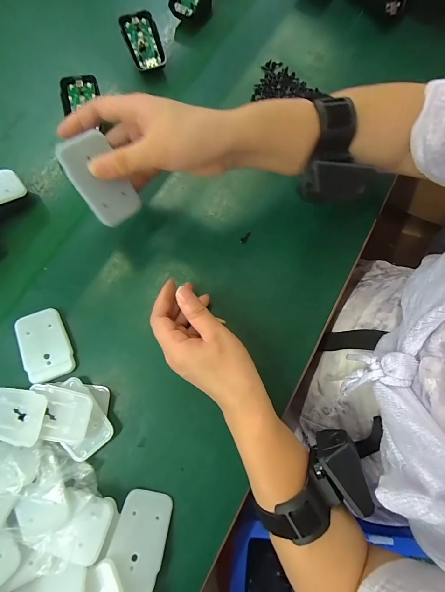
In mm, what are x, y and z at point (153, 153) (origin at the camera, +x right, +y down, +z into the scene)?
(-54, -113, 230)

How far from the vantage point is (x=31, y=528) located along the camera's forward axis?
0.770 feet

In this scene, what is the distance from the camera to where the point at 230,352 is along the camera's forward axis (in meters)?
0.234

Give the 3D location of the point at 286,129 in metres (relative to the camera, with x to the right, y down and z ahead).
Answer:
(0.054, -0.139, 0.239)

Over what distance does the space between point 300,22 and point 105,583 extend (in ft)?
2.265

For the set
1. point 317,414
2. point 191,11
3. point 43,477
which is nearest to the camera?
point 43,477

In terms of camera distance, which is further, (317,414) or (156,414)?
(317,414)

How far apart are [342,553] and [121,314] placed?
300 mm

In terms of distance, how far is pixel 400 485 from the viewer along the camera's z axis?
0.639 feet

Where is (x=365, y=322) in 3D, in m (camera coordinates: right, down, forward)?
(0.166, 0.030, 0.322)

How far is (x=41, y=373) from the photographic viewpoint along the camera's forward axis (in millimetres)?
277

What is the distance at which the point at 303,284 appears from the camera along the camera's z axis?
1.231 ft

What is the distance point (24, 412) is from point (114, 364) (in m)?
0.084

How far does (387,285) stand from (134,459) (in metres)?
0.344

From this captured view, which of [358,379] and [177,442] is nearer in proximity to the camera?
[358,379]

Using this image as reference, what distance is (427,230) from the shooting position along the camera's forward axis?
65.6 centimetres

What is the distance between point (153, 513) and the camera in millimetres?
252

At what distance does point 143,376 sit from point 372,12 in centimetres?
58.7

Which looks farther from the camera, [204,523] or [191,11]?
[191,11]

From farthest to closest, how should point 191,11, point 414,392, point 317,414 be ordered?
1. point 191,11
2. point 317,414
3. point 414,392

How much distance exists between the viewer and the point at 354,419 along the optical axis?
0.988 ft

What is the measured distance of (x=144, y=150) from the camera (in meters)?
0.228

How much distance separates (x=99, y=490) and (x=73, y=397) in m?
0.087
